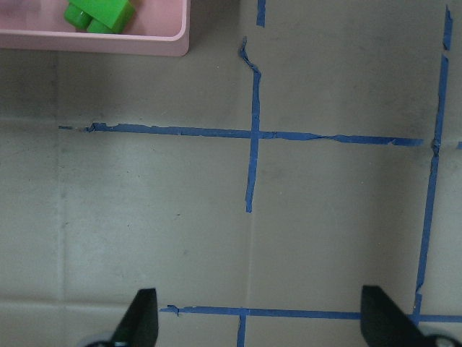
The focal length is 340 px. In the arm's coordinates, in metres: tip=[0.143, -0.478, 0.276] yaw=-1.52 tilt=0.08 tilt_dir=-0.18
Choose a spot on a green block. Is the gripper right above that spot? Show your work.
Green block: pixel (97, 12)
Going straight down, the gripper lands at: (238, 209)
Offset right in the picture ~ -0.158 m
Offset up in the picture ~ 0.235 m
Picture right, in the arm's axes = (cos(yaw), sin(yaw)) = (cos(-1.52), sin(-1.52)) = (0.051, -0.999)
Picture up, in the arm's axes = (-sin(yaw), cos(yaw)) = (0.999, 0.051)
Move = offset right * picture right + offset up * picture up = -0.158 * (0.051, -0.999) + 0.235 * (0.999, 0.051) = (0.227, 0.170) m
Target = tip + move = (0.143, -0.478) + (0.227, 0.170) = (0.370, -0.308) m
Distance to move = sqrt(0.227**2 + 0.170**2) = 0.284 m
Lined up (within 0.02 m)? 0.284 >= 0.02, so no
